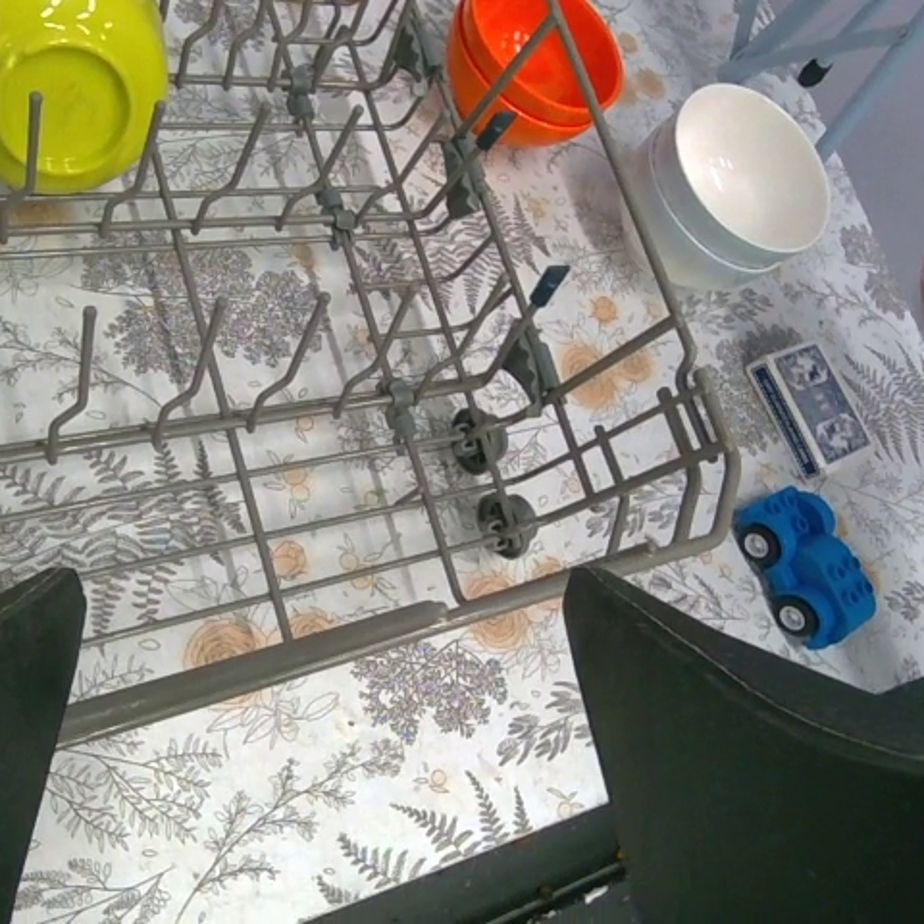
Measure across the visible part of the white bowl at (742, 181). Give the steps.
Real size ≈ 11.6 cm
Opposite edges: (677, 112), (811, 245)
Apparent size = √((811 - 677)² + (245 - 112)²) = 189 px
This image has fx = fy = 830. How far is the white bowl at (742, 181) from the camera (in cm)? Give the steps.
Distance = focal length · real size / apparent size = 830 · 11.6 / 189 = 50.9 cm
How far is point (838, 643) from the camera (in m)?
0.50
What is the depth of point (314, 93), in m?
0.51
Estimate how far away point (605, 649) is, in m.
0.13
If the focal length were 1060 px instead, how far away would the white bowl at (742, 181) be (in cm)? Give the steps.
Distance = focal length · real size / apparent size = 1060 · 11.6 / 189 = 65.1 cm
